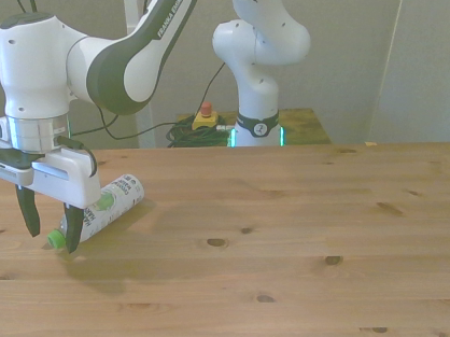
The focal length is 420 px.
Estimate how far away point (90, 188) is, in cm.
59.8
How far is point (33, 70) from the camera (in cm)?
53.9
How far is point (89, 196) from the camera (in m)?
0.600
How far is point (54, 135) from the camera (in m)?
0.587
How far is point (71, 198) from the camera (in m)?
0.600
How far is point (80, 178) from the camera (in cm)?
57.9
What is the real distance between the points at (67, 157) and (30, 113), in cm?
7.5
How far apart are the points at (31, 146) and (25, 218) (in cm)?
16.9
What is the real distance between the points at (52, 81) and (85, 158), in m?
0.111
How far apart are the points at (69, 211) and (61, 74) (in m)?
0.200
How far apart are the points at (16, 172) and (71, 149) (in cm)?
12.8
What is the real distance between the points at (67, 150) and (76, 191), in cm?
6.0
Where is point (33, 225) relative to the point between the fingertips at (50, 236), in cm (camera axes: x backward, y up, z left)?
-1.5, 1.6, 3.3
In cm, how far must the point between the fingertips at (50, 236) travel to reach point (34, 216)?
4.5
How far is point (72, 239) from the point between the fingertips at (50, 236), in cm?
5.2
